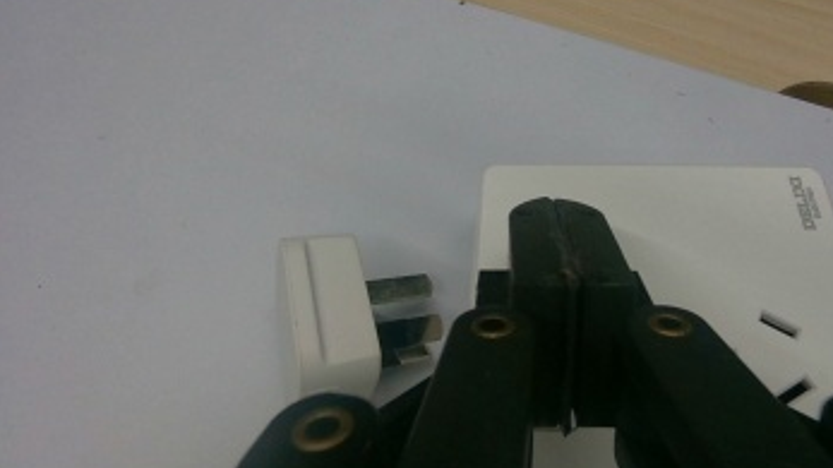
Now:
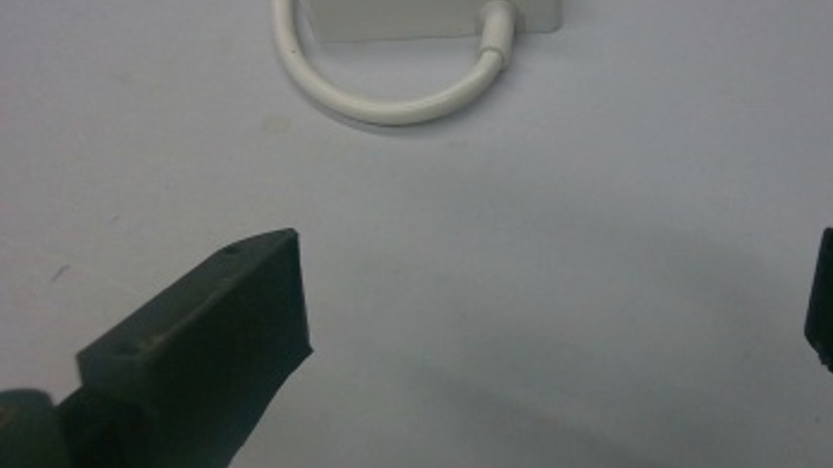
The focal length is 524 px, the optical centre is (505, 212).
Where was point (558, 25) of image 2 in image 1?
out of view
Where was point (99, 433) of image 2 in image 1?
on the gripper
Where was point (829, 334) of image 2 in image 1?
on the gripper
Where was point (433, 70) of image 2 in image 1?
out of view
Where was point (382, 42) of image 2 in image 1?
out of view
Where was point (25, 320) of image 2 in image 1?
out of view
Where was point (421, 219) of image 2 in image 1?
out of view
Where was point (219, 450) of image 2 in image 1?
on the gripper
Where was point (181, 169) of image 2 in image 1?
out of view
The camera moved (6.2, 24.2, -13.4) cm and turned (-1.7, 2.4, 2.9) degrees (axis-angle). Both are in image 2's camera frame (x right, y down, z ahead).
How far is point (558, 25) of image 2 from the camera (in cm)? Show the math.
Match in image 1: out of view, so can't triangulate
Estimated depth ≈ 18.0 cm
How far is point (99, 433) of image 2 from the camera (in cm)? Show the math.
Match in image 1: it moves with the camera, so can't triangulate
Estimated depth ≈ 5.3 cm
